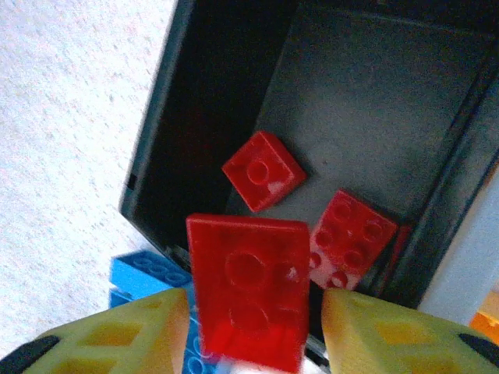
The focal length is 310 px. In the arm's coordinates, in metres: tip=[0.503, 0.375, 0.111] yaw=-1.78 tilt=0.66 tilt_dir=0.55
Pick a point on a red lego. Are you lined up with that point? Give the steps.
Red lego: at (249, 281)
Going straight down, the gripper lands at: (255, 303)
Offset right in the image ≈ 0.002 m
Offset up in the image ≈ 0.009 m
Image right, in the arm's axes = (cos(yaw), sin(yaw)) = (cos(-1.78), sin(-1.78)) = (-0.208, -0.978)
Image up, in the arm's axes = (-sin(yaw), cos(yaw)) = (0.978, -0.208)
Move = offset right × image right + offset up × image up = 0.002 × (-0.208, -0.978) + 0.009 × (0.978, -0.208) = (0.008, -0.004) m
Goal = tip + move = (0.503, 0.375) + (0.008, -0.004) = (0.511, 0.371) m
Distance to move = √(0.008² + (-0.004)²) = 0.009 m
Lined up (within 0.02 m)? 0.009 < 0.02, so yes
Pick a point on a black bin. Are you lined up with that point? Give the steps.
Black bin: at (366, 93)
Going straight down, the gripper lands at: (255, 303)
Offset right in the image ≈ 0.022 m
Offset up in the image ≈ 0.084 m
Image right, in the arm's axes = (cos(yaw), sin(yaw)) = (cos(-1.78), sin(-1.78)) = (-0.208, -0.978)
Image up, in the arm's axes = (-sin(yaw), cos(yaw)) = (0.978, -0.208)
Move = offset right × image right + offset up × image up = 0.022 × (-0.208, -0.978) + 0.084 × (0.978, -0.208) = (0.078, -0.039) m
Goal = tip + move = (0.503, 0.375) + (0.078, -0.039) = (0.581, 0.336) m
Distance to move = √(0.078² + (-0.039)²) = 0.087 m
Lined up (within 0.02 m)? 0.087 ≥ 0.02, so no
